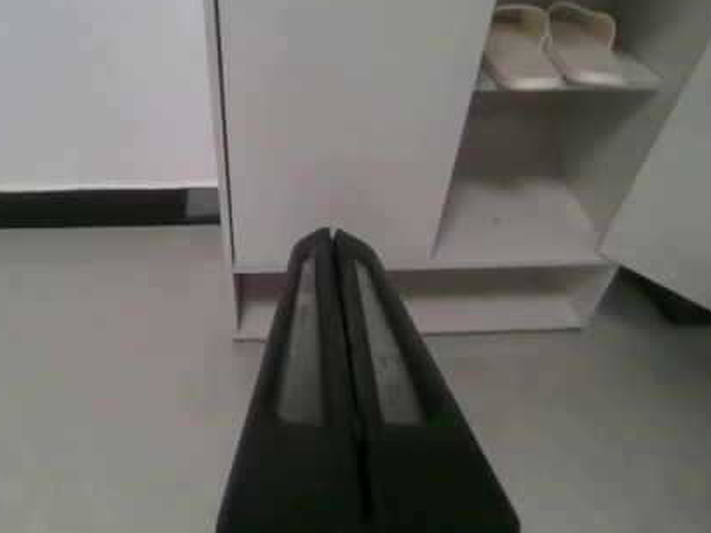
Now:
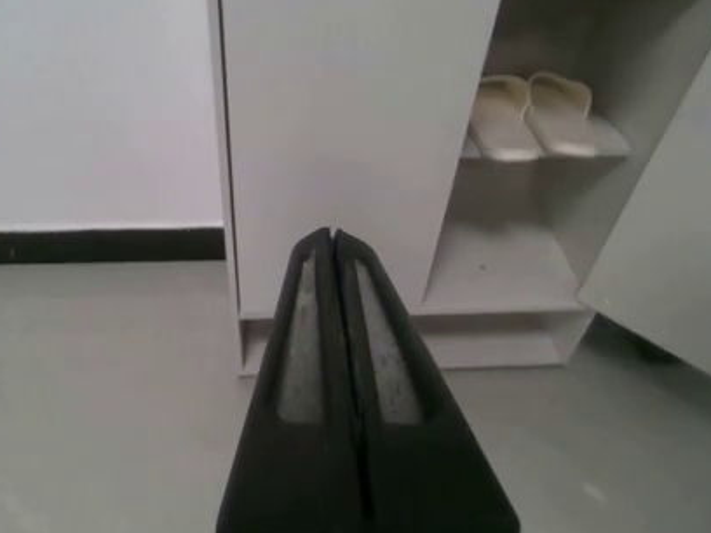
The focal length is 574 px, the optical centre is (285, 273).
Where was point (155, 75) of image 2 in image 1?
[143, 14]
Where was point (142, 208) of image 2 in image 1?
[130, 165]
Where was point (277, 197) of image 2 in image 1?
[275, 126]
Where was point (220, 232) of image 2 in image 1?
[214, 192]
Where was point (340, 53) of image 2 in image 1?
out of view
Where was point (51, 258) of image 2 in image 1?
[35, 221]
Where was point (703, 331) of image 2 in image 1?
out of view
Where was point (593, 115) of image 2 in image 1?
[617, 49]
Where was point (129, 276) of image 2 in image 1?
[118, 239]
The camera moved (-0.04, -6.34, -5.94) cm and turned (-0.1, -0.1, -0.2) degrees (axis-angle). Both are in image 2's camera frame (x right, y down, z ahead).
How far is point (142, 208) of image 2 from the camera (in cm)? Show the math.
In image 1: (130, 165)
Lens distortion: small
Corrected for the turn = (130, 165) rotated by (0.1, 0.1, 0.2) degrees = (131, 163)
Disparity in y = 163 − 208 = -45 px
Pixels from centre = 163 − 273 = -110 px
Depth = (focal length × move down − pixels from centre × move ahead) / disparity = (574 × (-6.34) − (-110) × (-5.94)) / (-45) = (-3639.16 − 653.4) / (-45) = -4292.56 / (-45) = 95.4 cm
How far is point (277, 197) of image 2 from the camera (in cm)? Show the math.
In image 1: (275, 126)
Lens distortion: small
Corrected for the turn = (275, 126) rotated by (0.1, 0.1, 0.2) degrees = (277, 125)
Disparity in y = 125 − 197 = -72 px
Pixels from centre = 125 − 273 = -148 px
Depth = (focal length × move down − pixels from centre × move ahead) / disparity = (574 × (-6.34) − (-148) × (-5.94)) / (-72) = (-3639.16 − 879.12) / (-72) = -4518.28 / (-72) = 62.8 cm
